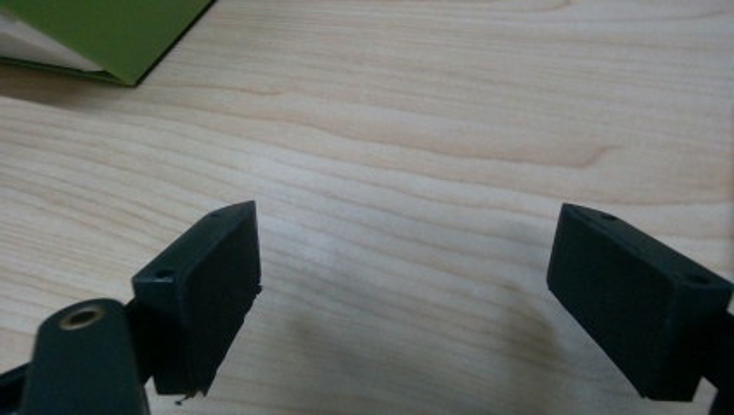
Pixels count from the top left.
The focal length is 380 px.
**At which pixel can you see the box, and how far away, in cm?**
(111, 35), 15.8cm

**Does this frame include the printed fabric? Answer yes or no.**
no

